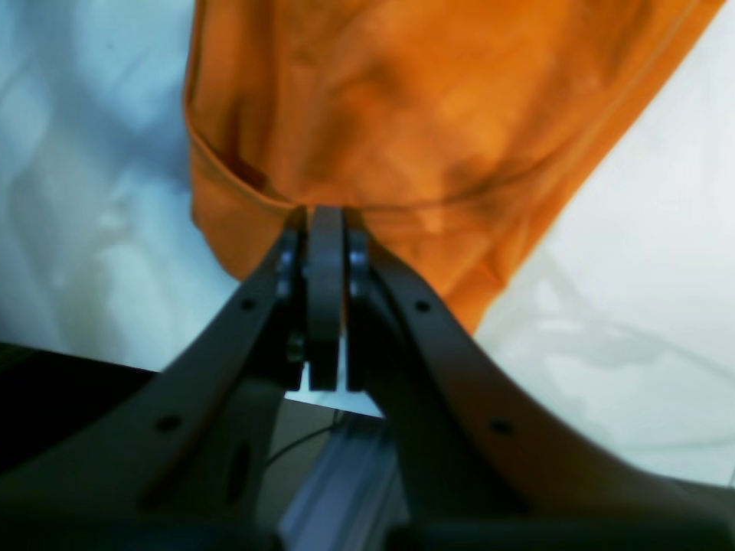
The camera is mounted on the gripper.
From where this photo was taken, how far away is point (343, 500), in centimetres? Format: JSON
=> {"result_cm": 27.2}
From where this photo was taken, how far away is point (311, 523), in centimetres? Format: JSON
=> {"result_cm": 26.3}
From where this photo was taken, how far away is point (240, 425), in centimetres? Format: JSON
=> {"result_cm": 6.8}
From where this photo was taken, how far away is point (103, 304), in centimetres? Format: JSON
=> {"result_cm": 33.8}
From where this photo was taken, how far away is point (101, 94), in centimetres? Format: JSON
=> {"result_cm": 24.3}
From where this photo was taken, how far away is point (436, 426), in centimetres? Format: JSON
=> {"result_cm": 6.7}
